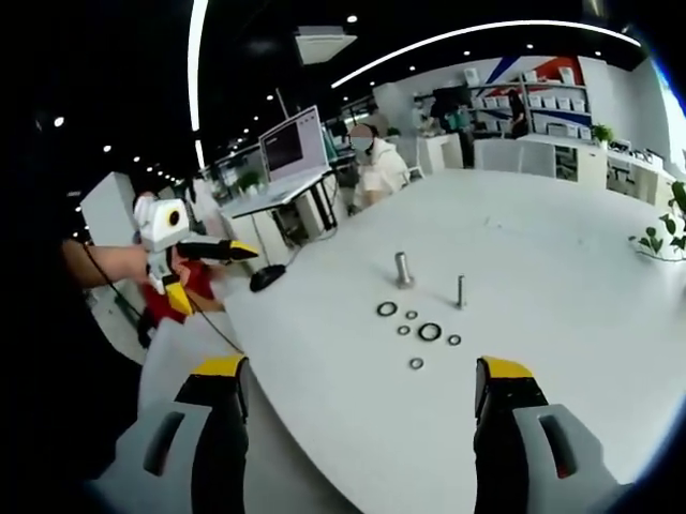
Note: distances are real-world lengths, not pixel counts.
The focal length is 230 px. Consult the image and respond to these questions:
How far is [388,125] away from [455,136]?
1.385m

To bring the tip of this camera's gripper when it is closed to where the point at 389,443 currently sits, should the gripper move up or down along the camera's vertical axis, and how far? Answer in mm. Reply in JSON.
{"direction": "down", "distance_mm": 138}

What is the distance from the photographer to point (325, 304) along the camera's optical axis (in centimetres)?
43.2

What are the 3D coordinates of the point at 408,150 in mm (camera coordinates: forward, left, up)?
(3037, -860, 1667)

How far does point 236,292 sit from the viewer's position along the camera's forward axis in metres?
0.574

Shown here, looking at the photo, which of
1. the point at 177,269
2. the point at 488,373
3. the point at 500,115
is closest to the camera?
the point at 488,373

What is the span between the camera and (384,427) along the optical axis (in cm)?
20.7

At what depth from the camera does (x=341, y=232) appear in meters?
0.707

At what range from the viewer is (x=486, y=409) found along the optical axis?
6.7 cm

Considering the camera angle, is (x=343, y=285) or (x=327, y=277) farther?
(x=327, y=277)

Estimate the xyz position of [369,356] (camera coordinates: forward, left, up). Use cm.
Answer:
(30.4, -2.6, -13.4)

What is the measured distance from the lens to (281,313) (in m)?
0.445

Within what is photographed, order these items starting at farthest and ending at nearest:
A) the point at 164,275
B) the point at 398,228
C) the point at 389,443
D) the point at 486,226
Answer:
the point at 398,228 > the point at 486,226 > the point at 164,275 > the point at 389,443

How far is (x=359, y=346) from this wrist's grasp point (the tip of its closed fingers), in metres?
0.209

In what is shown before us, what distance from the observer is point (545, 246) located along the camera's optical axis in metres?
0.363

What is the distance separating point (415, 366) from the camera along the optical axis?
267 millimetres

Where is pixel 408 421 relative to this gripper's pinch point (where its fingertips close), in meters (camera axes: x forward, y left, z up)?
(0.080, -0.061, -0.119)

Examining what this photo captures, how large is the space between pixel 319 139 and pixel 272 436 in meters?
0.826

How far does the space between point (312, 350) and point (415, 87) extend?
4892mm

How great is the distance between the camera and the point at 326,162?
0.740m

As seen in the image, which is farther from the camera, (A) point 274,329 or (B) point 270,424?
(A) point 274,329

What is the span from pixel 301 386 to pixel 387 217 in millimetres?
556

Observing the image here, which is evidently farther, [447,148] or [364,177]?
[447,148]

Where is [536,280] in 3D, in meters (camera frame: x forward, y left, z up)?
(0.306, -0.330, -0.032)

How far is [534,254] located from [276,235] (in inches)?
81.77

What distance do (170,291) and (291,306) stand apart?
265 millimetres

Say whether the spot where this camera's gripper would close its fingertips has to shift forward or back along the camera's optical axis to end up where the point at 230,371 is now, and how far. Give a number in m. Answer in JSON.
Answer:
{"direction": "back", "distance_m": 0.039}
